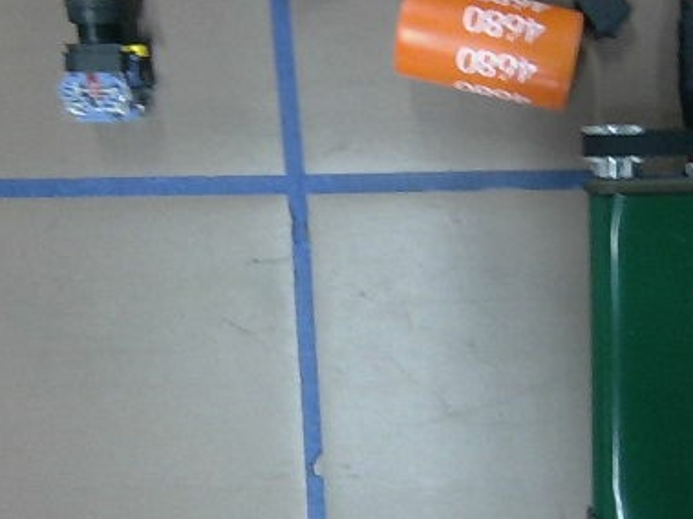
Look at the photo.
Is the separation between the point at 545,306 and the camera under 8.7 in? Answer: no
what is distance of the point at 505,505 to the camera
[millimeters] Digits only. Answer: 456
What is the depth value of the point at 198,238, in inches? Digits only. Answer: 18.1
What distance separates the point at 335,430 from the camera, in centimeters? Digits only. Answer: 46.6
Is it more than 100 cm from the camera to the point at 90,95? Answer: no
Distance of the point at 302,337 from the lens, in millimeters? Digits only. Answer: 459
